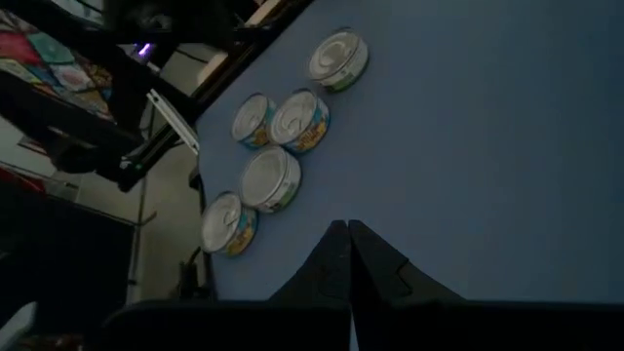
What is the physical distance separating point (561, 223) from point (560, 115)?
9.0cm

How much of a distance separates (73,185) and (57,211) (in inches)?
59.94

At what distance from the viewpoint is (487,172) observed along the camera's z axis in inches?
10.56

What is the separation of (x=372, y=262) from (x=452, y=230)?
0.723ft

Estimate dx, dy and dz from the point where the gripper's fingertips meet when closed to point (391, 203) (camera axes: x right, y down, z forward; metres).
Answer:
(0.066, 0.007, 0.202)

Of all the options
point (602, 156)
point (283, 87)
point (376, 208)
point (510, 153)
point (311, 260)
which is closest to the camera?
point (311, 260)

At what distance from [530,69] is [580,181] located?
0.11 metres

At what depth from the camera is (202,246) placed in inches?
16.48

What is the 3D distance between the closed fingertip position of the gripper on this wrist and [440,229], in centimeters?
19.3

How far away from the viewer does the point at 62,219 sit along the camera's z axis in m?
2.22

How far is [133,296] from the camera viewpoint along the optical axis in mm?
2226

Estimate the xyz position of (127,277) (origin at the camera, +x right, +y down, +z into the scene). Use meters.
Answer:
(-1.372, 0.737, 2.299)

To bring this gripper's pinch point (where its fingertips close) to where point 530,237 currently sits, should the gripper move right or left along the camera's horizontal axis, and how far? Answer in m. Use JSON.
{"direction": "right", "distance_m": 0.149}

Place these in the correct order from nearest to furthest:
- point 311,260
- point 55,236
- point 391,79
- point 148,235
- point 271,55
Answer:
point 311,260
point 391,79
point 271,55
point 55,236
point 148,235

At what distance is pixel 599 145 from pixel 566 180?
0.03m

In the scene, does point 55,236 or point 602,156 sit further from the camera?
point 55,236

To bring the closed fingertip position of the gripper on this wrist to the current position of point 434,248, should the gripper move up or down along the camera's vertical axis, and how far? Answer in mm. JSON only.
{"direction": "down", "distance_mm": 42}

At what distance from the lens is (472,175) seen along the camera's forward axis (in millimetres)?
275

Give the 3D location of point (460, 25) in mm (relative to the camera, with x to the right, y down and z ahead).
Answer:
(162, -167, 347)

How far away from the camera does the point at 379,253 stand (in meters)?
0.08

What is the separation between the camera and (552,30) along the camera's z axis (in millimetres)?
283

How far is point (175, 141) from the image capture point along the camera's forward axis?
70.1 centimetres

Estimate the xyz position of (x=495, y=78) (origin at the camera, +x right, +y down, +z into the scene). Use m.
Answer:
(0.172, -0.094, 0.298)

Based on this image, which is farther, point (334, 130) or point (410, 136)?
point (334, 130)

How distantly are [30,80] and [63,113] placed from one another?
14.53 inches

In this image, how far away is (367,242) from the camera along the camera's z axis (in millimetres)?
86
